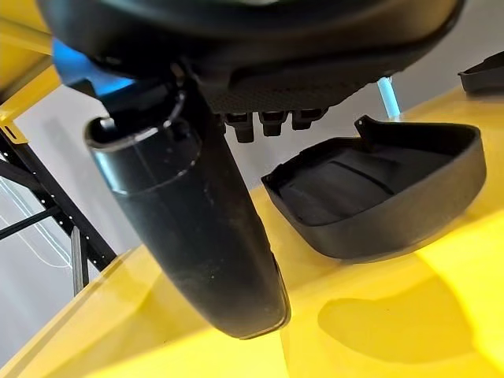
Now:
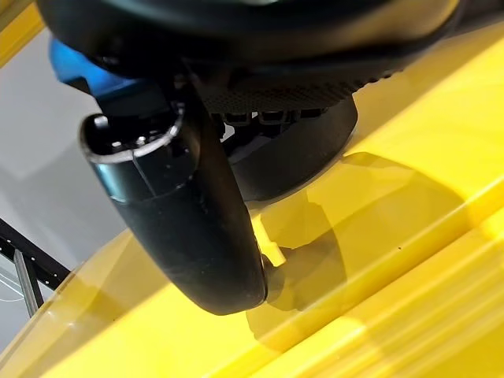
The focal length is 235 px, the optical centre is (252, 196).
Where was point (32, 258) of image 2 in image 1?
[87, 237]
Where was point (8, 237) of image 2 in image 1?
[69, 212]
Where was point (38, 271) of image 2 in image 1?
[89, 250]
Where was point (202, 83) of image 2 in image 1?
on the gripper
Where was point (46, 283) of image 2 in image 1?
[94, 262]
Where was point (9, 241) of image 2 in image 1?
[70, 217]
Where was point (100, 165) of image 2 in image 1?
on the gripper
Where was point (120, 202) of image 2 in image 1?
on the gripper
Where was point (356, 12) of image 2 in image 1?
on the gripper
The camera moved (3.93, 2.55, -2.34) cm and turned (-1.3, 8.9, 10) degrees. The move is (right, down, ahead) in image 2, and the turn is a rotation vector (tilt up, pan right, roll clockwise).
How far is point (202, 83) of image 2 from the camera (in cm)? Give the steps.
In image 1: it moves with the camera, so can't triangulate
Estimated depth ≈ 5.5 cm
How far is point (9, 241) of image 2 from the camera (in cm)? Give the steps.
In image 1: (70, 217)
Lens distortion: small
Without the rotation = (70, 217) rotated by (1.3, -8.9, -10) degrees = (11, 254)
Parallax in y = 254 - 241 = 13 px
Pixels from centre = 254 - 196 = 58 px
Depth = (focal length × move down - pixels from centre × move ahead) / parallax = (235 × 2.55 - 58 × (-2.34)) / 13 = (599.25 - (-135.72)) / 13 = 734.97 / 13 = 56.5 cm
